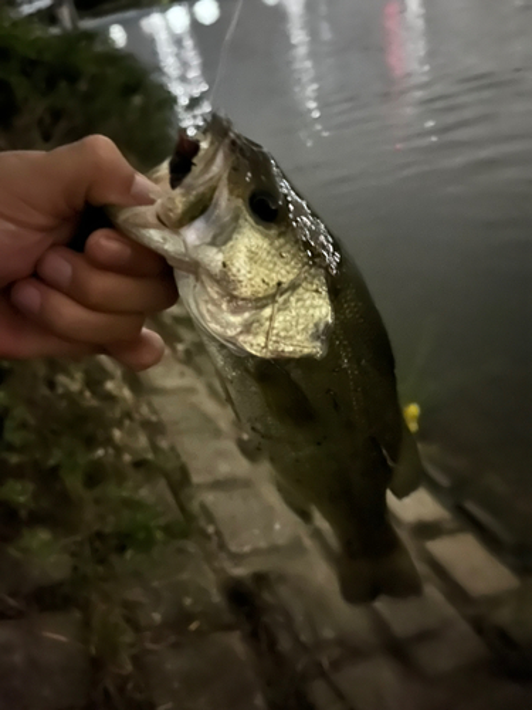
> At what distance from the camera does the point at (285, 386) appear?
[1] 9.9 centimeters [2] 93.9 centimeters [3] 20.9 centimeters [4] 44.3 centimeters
4
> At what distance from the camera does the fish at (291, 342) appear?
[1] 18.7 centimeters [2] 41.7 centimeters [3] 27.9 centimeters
2
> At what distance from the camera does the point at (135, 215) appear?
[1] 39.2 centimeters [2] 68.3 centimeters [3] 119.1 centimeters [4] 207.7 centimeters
1
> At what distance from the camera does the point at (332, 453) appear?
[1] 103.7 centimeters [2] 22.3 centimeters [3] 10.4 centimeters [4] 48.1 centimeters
4
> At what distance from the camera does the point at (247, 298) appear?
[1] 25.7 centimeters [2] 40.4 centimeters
2
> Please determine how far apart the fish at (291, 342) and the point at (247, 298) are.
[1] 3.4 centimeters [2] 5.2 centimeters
1
